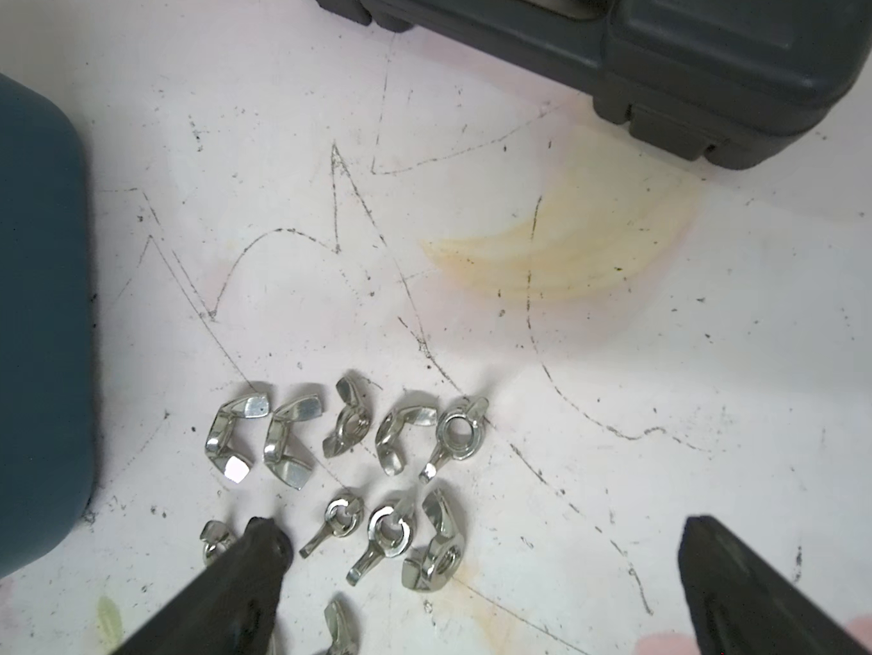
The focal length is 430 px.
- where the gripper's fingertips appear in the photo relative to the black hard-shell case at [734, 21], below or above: below
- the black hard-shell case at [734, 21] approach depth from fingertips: 7.7 cm
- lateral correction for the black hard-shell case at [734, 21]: 7.0 cm to the right
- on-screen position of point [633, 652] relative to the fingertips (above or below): below
